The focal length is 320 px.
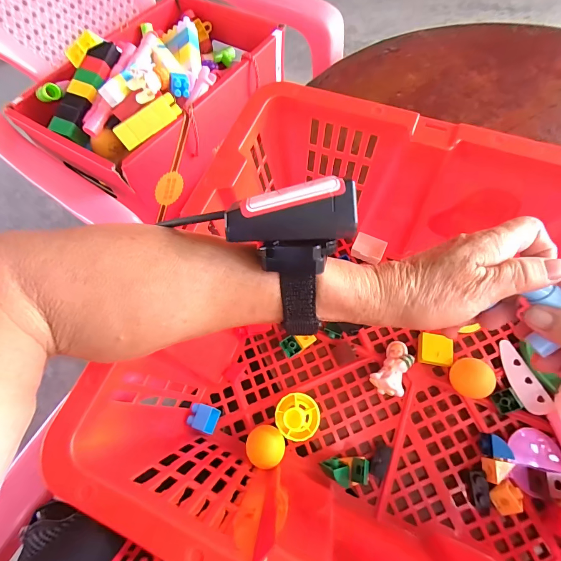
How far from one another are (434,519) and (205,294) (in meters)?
0.309

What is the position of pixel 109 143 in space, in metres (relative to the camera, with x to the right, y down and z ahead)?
(-0.231, -0.186, 0.432)

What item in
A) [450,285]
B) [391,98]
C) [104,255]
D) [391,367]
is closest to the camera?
[104,255]

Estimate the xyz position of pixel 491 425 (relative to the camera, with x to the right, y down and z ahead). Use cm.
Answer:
(21.3, 14.6, 32.8)

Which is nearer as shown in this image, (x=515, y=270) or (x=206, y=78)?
(x=515, y=270)

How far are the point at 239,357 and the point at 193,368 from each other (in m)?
0.051

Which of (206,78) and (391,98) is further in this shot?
(391,98)

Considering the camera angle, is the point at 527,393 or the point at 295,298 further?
the point at 527,393

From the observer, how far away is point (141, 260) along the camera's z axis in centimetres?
16.9

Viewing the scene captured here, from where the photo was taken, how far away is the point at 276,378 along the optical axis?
35.4 cm

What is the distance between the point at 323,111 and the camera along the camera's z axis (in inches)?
11.56

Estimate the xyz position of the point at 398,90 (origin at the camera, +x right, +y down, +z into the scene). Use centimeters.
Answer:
(18.6, -30.1, 50.6)

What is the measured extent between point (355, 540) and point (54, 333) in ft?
0.838

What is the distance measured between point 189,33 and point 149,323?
0.515 m

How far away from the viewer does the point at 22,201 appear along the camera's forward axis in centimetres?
112.2

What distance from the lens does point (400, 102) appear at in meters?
0.497

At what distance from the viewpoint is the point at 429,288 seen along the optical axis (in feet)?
0.623

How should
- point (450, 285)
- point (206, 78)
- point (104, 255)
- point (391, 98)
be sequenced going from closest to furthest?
point (104, 255) < point (450, 285) < point (206, 78) < point (391, 98)

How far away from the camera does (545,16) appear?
49.85 inches

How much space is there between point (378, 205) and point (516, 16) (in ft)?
5.259

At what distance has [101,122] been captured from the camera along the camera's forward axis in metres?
0.415

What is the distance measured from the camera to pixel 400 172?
0.989ft

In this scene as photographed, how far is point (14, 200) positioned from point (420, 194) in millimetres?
1334
